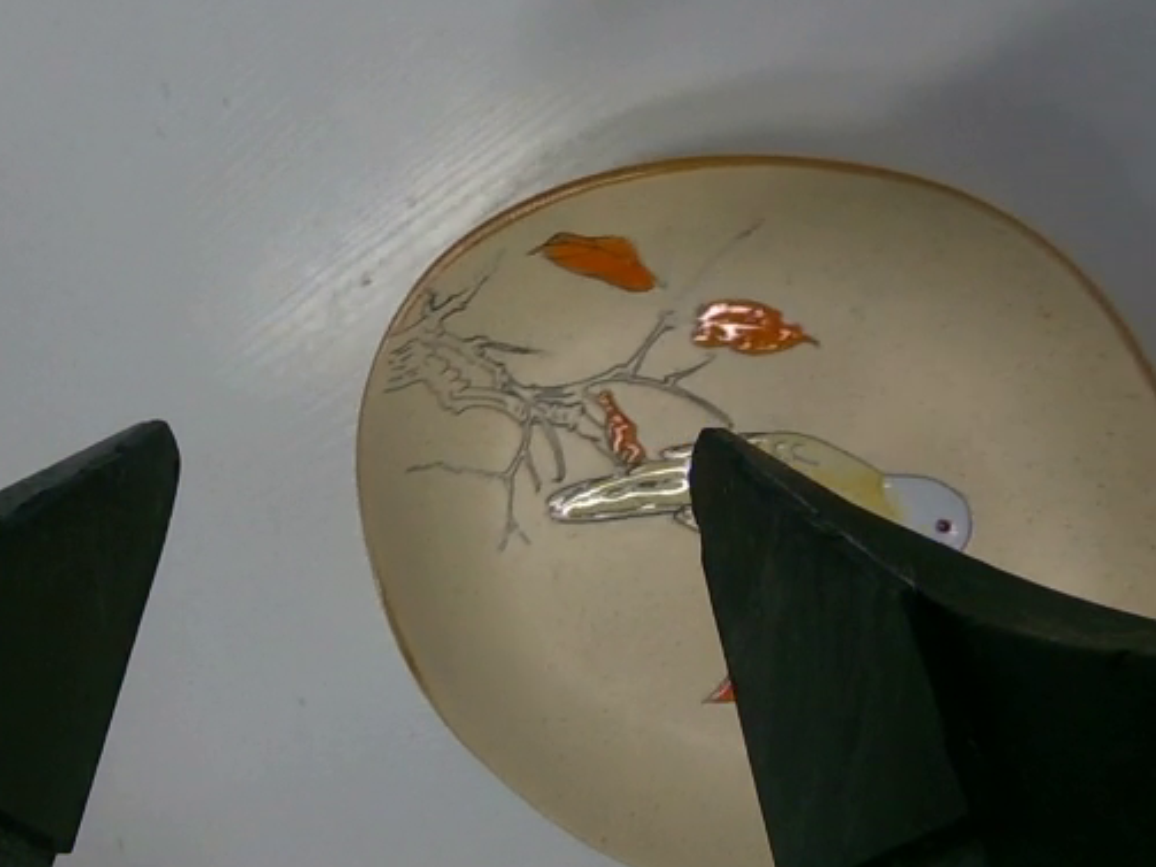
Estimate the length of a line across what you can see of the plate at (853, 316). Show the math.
True span ≈ 19.9 cm
Edge pixels: (426, 692), (1069, 263)
Apparent span = √((1069 − 426)² + (692 − 263)²) = 773 px
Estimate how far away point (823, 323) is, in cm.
21.3
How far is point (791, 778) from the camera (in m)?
0.104
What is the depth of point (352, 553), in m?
0.298
